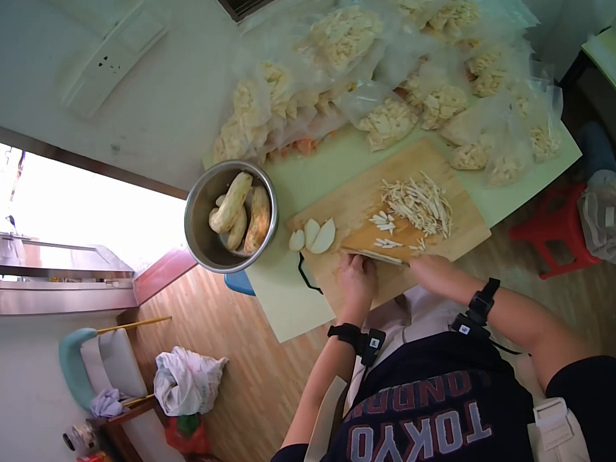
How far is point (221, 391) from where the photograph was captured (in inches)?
55.64

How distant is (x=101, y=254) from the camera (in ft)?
6.208

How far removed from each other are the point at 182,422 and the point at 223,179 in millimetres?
1701

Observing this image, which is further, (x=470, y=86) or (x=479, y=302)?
(x=470, y=86)

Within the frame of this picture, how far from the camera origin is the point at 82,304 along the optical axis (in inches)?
61.24

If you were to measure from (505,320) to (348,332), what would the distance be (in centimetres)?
26.9

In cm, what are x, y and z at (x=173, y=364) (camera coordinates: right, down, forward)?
(-73.6, 72.6, 122.2)

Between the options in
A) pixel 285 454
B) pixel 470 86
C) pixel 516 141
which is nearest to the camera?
pixel 285 454

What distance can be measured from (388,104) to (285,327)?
0.571m

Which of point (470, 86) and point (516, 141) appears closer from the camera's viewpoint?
point (516, 141)

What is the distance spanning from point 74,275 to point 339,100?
2415 millimetres

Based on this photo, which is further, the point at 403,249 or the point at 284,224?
the point at 284,224

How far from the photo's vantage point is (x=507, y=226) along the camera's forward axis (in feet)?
3.196

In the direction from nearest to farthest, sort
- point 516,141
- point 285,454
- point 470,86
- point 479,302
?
point 285,454, point 479,302, point 516,141, point 470,86

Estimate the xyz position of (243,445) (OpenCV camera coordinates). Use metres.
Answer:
(-0.436, 1.407, 1.332)

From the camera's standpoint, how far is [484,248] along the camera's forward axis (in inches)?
40.87

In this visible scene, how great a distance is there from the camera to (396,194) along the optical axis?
1.784 ft

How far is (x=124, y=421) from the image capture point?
1.000 metres

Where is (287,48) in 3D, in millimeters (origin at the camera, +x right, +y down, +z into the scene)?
(-48, -405, 502)

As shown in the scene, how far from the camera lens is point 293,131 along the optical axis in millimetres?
583

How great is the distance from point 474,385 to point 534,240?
3.492ft

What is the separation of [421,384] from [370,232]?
14.29 inches

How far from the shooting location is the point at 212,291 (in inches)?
58.71
